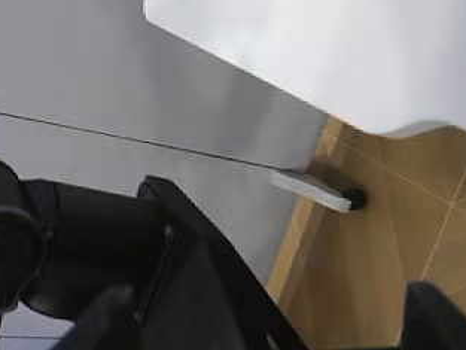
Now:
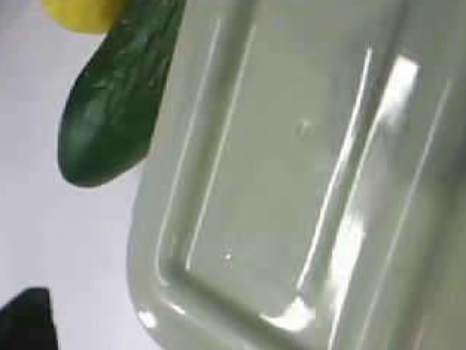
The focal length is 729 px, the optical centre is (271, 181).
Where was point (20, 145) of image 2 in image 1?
out of view
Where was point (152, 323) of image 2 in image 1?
out of view
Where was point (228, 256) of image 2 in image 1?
out of view
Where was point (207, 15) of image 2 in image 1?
out of view
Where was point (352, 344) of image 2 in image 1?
out of view
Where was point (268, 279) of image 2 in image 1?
out of view
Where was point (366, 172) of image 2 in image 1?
out of view
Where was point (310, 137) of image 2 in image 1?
out of view
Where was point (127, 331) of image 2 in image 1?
out of view
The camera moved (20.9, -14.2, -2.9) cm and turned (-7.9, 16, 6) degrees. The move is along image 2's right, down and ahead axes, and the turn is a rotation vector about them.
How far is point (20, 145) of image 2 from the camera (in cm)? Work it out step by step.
Match in image 1: out of view, so can't triangulate
Estimated depth ≈ 33.4 cm
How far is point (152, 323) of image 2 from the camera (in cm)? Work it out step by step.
Match in image 1: out of view, so can't triangulate
Estimated depth ≈ 19.5 cm
